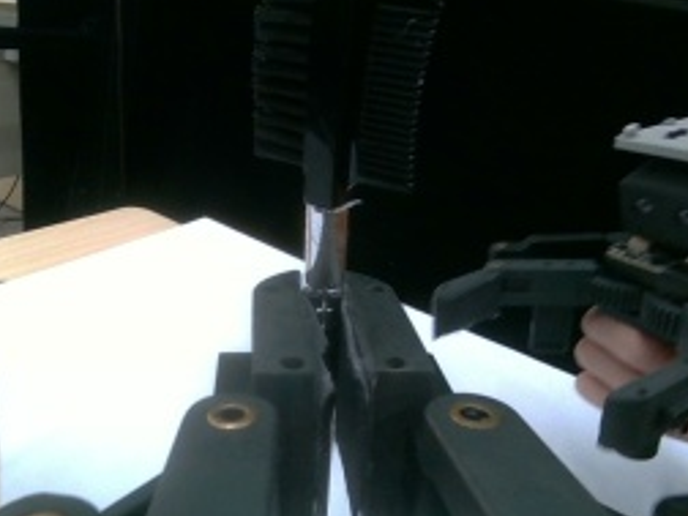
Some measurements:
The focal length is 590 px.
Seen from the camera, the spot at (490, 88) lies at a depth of one hundred seven centimetres.
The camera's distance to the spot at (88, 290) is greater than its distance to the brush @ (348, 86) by thirty-five centimetres.
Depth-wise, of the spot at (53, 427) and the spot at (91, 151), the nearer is the spot at (53, 427).
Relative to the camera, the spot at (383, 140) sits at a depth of nine centimetres.
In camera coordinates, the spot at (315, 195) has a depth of nine centimetres.
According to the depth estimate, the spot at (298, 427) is eight centimetres from the camera.
